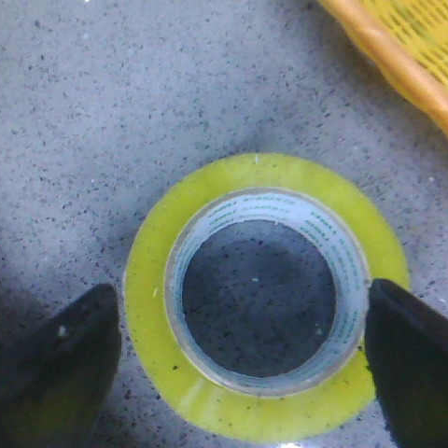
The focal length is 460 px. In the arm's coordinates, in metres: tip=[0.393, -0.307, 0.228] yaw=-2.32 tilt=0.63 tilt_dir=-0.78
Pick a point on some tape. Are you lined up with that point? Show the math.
Tape: at (295, 405)
Where the gripper would land if it went straight down: (228, 334)
Gap right in the image ≈ 0.023 m
Gap up in the image ≈ -0.023 m
Image right, in the arm's axes = (cos(yaw), sin(yaw)) = (cos(-2.32), sin(-2.32)) = (-0.681, -0.732)
Image up, in the arm's axes = (-sin(yaw), cos(yaw)) = (0.732, -0.681)
Move = gap right × image right + gap up × image up = 0.023 × (-0.681, -0.732) + (-0.023) × (0.732, -0.681) = (-0.032, -0.001) m
New position = tip + move = (0.393, -0.307) + (-0.032, -0.001) = (0.361, -0.308) m
Distance to move = √((-0.032)² + (-0.001)²) = 0.032 m
Lined up (within 0.02 m)? 0.032 ≥ 0.02, so no
